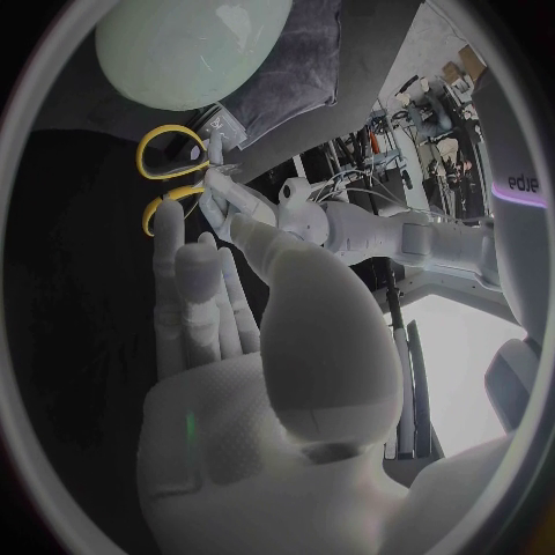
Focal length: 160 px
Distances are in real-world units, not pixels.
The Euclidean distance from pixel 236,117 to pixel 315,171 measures 1.617 m.
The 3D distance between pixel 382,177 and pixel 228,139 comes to 1.433 m.
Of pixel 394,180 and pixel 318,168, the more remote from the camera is pixel 318,168.
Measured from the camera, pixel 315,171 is 1.631 m away.
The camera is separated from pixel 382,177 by 1.106 m.
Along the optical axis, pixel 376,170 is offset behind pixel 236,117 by 0.827 m.
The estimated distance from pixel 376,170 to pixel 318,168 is 0.680 m.
